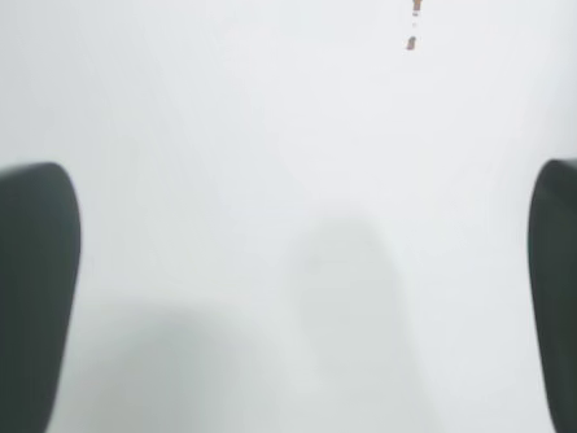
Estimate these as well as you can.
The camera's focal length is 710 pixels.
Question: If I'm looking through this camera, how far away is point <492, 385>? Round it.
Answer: Approximately 17 centimetres.

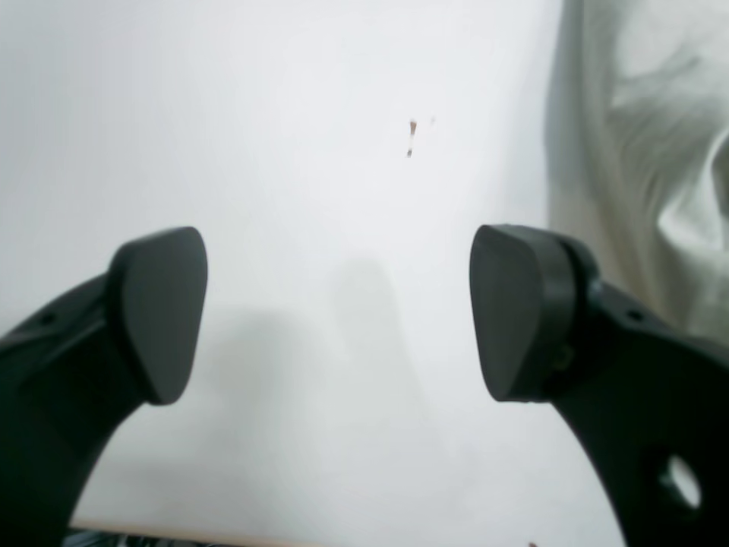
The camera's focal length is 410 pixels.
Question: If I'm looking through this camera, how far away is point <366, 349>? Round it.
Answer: Approximately 18 centimetres.

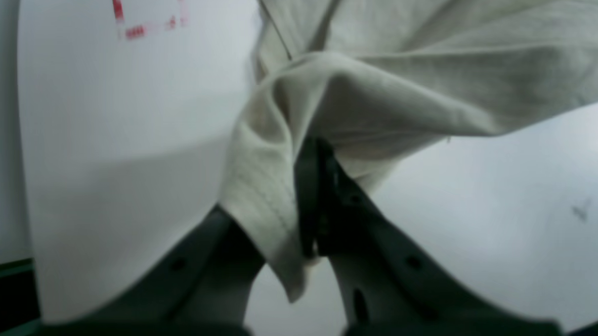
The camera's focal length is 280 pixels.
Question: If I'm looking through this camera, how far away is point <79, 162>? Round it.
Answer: Approximately 31 centimetres.

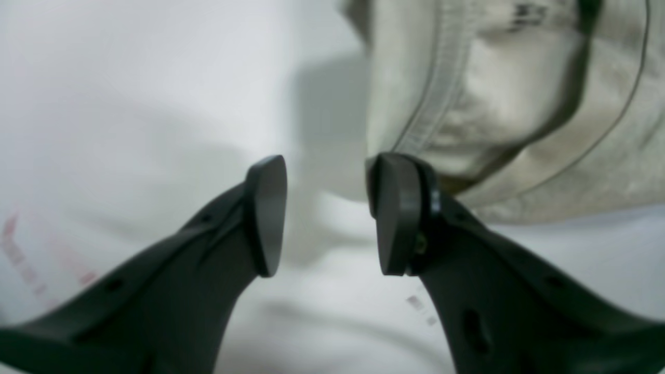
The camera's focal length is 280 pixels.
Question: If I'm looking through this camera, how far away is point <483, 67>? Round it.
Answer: Approximately 13 centimetres.

